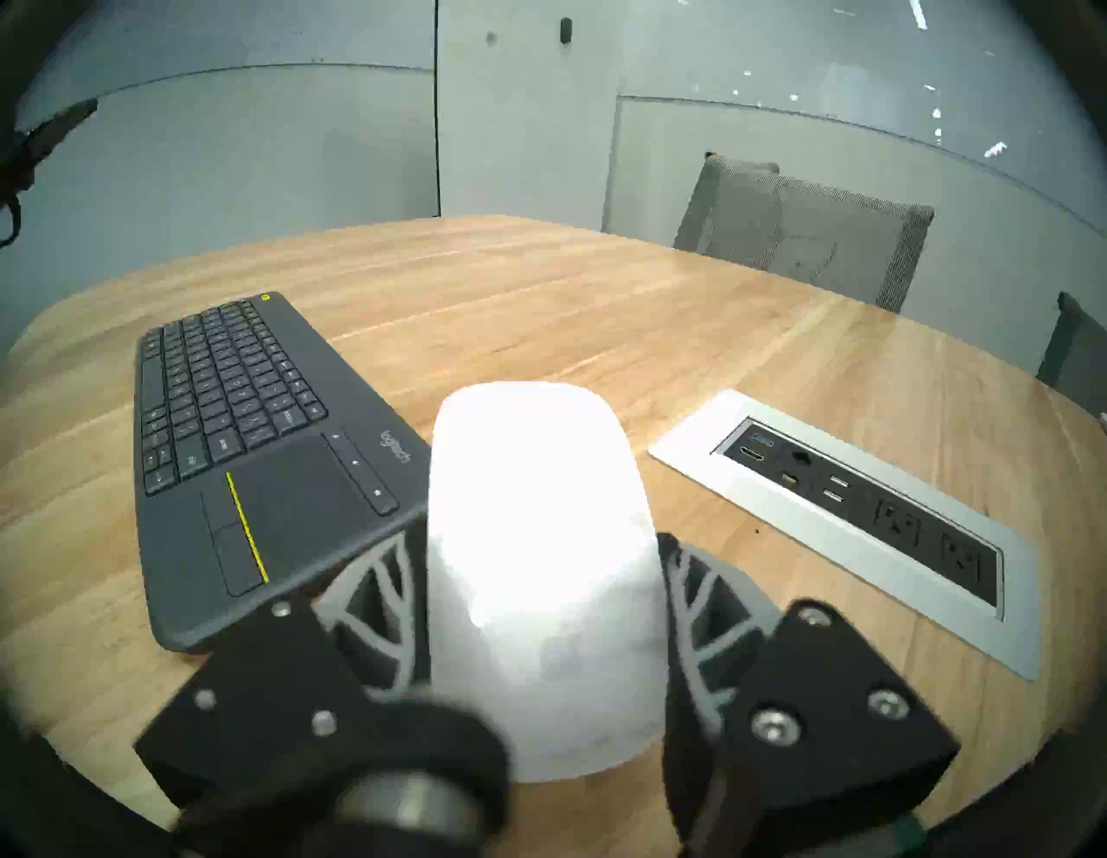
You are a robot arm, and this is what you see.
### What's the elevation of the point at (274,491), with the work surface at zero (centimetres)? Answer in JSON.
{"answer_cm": 1.5}

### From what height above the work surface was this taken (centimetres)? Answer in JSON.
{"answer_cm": 15.5}

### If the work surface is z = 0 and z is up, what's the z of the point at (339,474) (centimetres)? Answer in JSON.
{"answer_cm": 1.7}

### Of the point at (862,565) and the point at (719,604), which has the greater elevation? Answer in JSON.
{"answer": "point at (719,604)"}

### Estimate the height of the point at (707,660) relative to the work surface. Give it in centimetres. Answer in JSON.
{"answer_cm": 8.3}

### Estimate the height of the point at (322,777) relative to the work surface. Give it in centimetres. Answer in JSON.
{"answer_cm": 9.4}

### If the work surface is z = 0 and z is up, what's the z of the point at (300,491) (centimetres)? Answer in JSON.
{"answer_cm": 1.6}

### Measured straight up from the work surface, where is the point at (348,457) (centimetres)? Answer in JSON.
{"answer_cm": 1.9}

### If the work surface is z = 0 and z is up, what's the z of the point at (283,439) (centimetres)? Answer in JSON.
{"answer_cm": 1.7}

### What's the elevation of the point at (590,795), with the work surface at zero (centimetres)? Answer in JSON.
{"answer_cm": 0.0}

